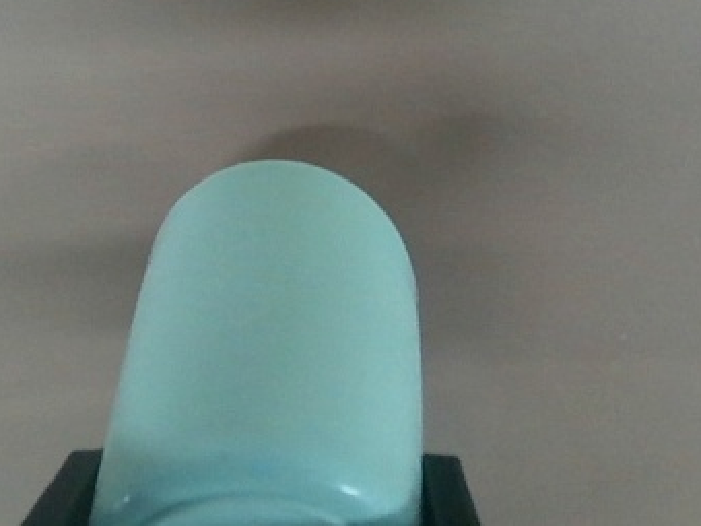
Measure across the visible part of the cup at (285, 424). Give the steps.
Actual size ~ 5.5 cm
Opposite edges: (110, 422), (419, 427)
Size in the image = sqrt((419 - 110)**2 + (427 - 422)**2) = 309 px
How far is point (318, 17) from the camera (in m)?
0.214
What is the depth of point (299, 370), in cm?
13.9
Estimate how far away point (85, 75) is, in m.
0.222
